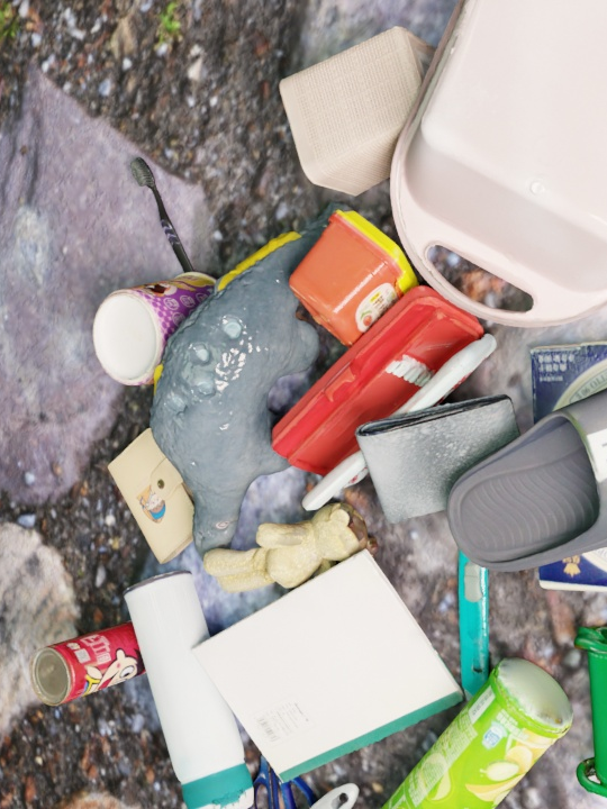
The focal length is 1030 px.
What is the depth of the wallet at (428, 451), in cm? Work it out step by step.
Edges: (368, 474), (520, 435)
Real size ~ 12.0 cm
Size in pixels = sqrt((520 - 368)**2 + (474 - 435)**2) = 157 px
Depth = focal length * real size / size in pixels = 1030 * 12.0 / 157 = 78.7 cm
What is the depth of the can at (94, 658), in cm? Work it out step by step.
Edges: (31, 682), (140, 649)
Real size ~ 10.7 cm
Size in pixels = sqrt((140 - 31)**2 + (682 - 649)**2) = 114 px
Depth = focal length * real size / size in pixels = 1030 * 10.7 / 114 = 96.7 cm
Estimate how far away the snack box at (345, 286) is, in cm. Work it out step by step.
Edges: (313, 320), (393, 240)
Real size ~ 9.0 cm
Size in pixels = sqrt((393 - 313)**2 + (320 - 240)**2) = 113 px
Depth = focal length * real size / size in pixels = 1030 * 9.0 / 113 = 82.0 cm
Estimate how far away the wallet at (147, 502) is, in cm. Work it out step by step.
Edges: (128, 444), (185, 549)
Real size ~ 11.6 cm
Size in pixels = sqrt((185 - 128)**2 + (549 - 444)**2) = 119 px
Depth = focal length * real size / size in pixels = 1030 * 11.6 / 119 = 100.4 cm
